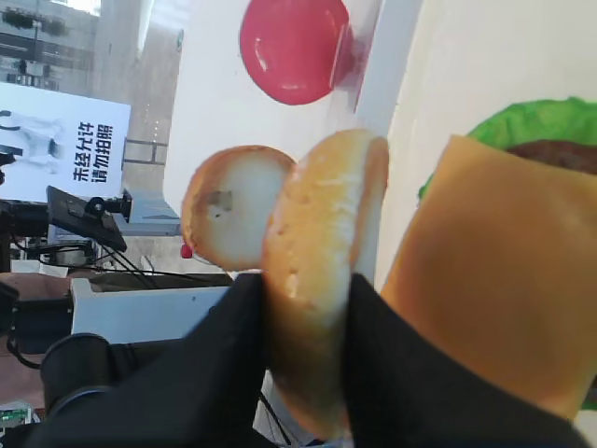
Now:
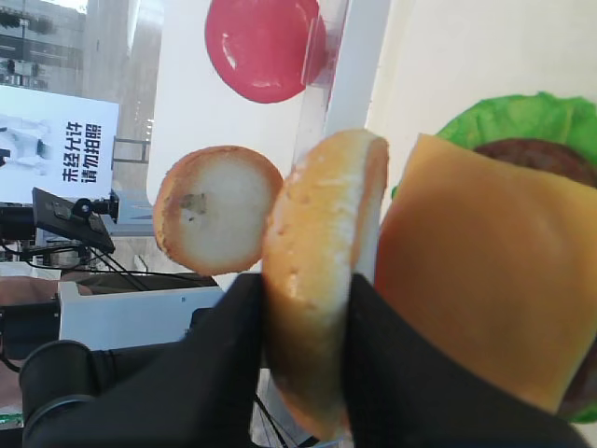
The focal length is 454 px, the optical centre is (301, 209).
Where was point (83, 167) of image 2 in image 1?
[94, 167]
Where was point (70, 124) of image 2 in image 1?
[82, 124]
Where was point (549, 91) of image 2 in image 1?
[580, 96]
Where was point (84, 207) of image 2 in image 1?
[97, 206]
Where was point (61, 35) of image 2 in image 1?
[73, 37]
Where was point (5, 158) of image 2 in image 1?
[15, 156]
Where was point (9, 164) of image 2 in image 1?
[20, 162]
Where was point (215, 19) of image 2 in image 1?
[249, 23]
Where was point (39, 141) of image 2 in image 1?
[51, 140]
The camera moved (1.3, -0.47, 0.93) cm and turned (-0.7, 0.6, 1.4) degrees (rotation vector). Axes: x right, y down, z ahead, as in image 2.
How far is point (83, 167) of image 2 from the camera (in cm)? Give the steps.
Match in image 1: (94, 167)
Lens distortion: small
Corrected for the turn = (94, 167) rotated by (0.7, -0.6, -1.4) degrees = (87, 166)
Disparity in x = 87 - 83 = 4 px, too small to triangulate
Depth ≈ 242.8 cm
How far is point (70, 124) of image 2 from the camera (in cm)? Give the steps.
Match in image 1: (82, 124)
Lens distortion: small
Corrected for the turn = (82, 124) rotated by (0.7, -0.6, -1.4) degrees = (73, 123)
Disparity in x = 73 - 70 = 3 px, too small to triangulate
Depth ≈ 238.0 cm
